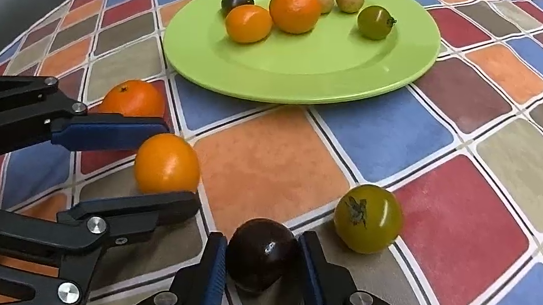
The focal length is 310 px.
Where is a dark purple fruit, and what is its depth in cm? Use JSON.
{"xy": [261, 249], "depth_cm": 10.8}
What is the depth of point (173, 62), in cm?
19.8
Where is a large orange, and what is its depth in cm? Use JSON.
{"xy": [292, 8], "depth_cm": 21.4}
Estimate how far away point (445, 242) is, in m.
0.12
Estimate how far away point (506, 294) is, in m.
0.10
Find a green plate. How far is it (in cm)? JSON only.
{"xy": [329, 63], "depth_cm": 20.6}
